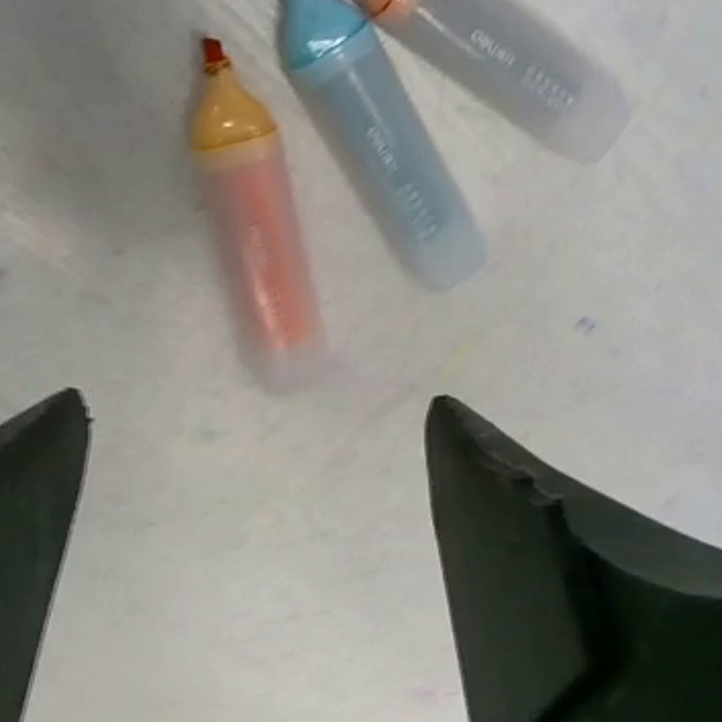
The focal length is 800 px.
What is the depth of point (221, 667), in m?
0.303
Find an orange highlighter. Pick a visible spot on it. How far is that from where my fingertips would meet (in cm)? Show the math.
Where the fingertips would meet: pixel (254, 415), depth: about 14.9 cm
Orange highlighter: pixel (235, 131), depth: about 20.3 cm
Forward = object depth - fingertip depth = 20.3 - 14.9 = 5.4 cm
Right of the fingertips: about -0.7 cm
Down from the fingertips: about -6.6 cm
Straight-line distance = sqrt(forward^2 + right^2 + down^2) = sqrt(5.4^2 + (-0.7)^2 + (-6.6)^2) = 8.6 cm
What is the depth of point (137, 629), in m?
0.286
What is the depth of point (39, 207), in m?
0.215
